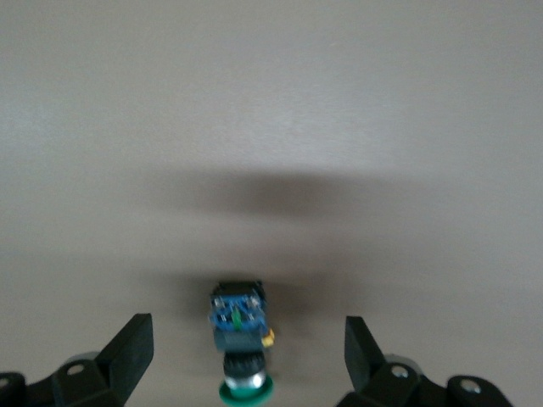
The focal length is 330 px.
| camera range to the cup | cup not found |
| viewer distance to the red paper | not in frame |
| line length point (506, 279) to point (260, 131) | 20.0 cm |
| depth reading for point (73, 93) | 22.9 cm |
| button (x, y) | (240, 339) |
